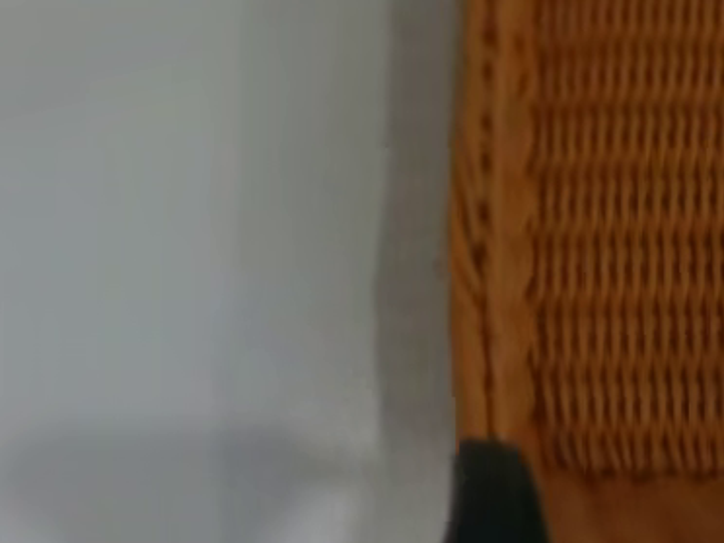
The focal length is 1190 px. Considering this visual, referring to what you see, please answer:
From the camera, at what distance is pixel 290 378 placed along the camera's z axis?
1.338 ft

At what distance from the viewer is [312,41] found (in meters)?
0.44

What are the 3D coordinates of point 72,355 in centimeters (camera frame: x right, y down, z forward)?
(-9.8, 2.8, 40.3)

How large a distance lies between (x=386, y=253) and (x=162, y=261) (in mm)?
78

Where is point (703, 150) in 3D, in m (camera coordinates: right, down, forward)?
(0.115, -0.041, 0.402)

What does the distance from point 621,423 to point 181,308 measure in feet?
0.50

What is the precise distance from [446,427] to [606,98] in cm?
12.4

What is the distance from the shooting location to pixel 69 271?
40.9 cm

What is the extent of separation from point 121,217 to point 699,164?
19.8cm

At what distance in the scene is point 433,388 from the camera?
412 millimetres

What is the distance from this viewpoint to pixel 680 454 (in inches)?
14.92

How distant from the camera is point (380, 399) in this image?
0.41 m

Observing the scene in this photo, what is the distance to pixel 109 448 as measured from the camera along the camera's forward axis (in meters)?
0.40

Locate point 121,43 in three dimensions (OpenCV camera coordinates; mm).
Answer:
(-87, -82, 429)

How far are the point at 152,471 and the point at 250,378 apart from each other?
44 millimetres

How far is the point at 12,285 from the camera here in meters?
0.41

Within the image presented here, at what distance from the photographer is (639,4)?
41.3 centimetres

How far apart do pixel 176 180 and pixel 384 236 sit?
0.251 ft
